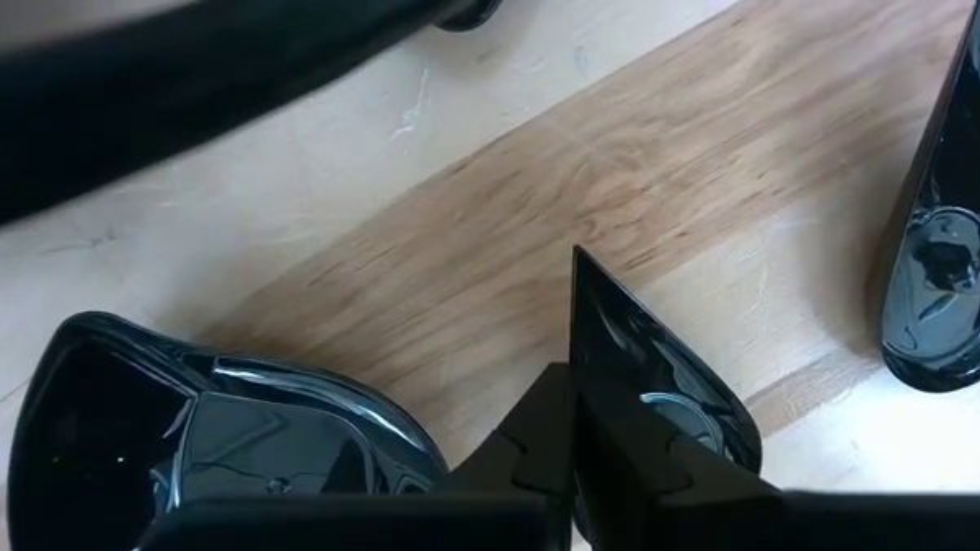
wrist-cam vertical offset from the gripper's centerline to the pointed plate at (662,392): down: 6 mm
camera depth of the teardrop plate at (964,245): 122 mm
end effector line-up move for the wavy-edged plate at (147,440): left: 84 mm, then down: 5 mm
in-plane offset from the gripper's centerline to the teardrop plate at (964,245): right: 92 mm, then up: 26 mm
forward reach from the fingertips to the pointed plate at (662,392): 11 mm
